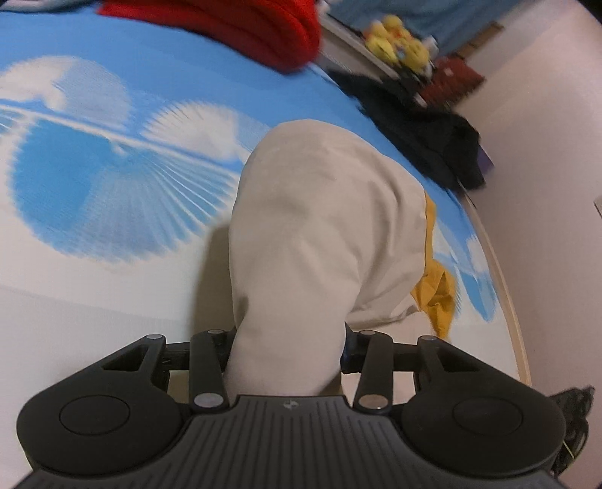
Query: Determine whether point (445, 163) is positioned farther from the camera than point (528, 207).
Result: No.
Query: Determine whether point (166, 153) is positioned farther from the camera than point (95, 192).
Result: Yes.
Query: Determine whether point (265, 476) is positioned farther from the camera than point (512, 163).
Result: No.
